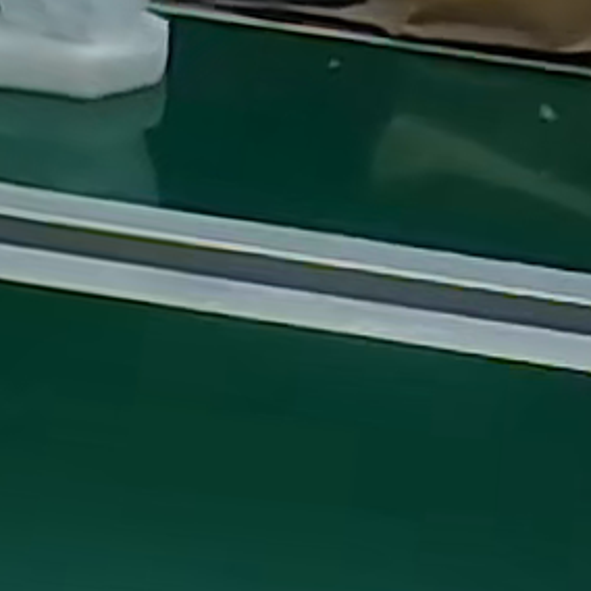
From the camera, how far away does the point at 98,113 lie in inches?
45.69

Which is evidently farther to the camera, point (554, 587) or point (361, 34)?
point (361, 34)

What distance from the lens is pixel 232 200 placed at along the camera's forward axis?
126.8 centimetres

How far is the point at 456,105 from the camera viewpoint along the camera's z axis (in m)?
1.247

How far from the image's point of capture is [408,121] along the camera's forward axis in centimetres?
125.8

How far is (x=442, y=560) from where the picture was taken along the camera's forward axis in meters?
0.929

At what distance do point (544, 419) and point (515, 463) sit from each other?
0.111 ft

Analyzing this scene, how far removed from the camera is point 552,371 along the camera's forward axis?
3.014ft

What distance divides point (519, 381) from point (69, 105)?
442 millimetres

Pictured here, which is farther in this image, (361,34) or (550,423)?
(361,34)

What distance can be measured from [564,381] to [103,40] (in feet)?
1.514

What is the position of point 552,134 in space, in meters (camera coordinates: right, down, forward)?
(0.225, -0.141, 1.241)

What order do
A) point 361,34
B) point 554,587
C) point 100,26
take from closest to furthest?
1. point 554,587
2. point 100,26
3. point 361,34

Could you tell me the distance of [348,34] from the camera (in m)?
1.255

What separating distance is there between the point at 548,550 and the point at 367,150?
474mm

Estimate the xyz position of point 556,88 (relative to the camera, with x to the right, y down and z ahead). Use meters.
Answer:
(0.226, -0.179, 1.222)

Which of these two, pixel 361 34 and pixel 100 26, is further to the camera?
pixel 361 34

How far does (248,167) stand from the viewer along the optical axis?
1.260 metres

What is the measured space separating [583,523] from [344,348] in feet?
0.634

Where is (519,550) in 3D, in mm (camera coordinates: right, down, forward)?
(143, 162, 915)

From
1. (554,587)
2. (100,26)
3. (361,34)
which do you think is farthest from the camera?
(361,34)

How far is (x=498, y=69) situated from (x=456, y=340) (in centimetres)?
36.3

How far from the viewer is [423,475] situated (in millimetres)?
939
